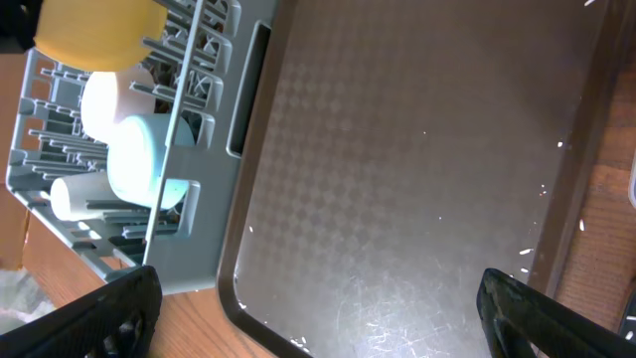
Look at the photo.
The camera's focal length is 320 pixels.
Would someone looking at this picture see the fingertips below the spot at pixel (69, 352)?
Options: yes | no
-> no
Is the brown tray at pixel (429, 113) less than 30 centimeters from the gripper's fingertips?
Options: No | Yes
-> Yes
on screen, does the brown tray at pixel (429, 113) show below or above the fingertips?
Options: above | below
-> above
